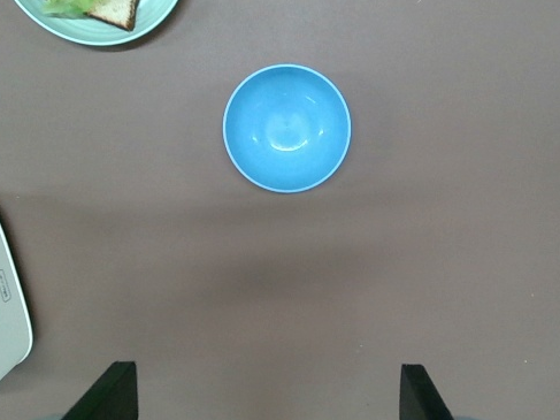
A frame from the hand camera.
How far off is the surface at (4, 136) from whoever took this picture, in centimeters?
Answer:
Looks like 52.4 centimeters.
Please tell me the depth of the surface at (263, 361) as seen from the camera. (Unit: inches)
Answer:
Approximately 23.4 inches.
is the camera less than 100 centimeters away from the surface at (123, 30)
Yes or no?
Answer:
yes
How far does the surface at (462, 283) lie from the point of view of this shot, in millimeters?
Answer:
The depth is 567 millimeters.
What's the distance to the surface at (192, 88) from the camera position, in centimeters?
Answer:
The camera is 51.0 centimeters from the surface at (192, 88).
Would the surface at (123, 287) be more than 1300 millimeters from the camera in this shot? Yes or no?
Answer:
no
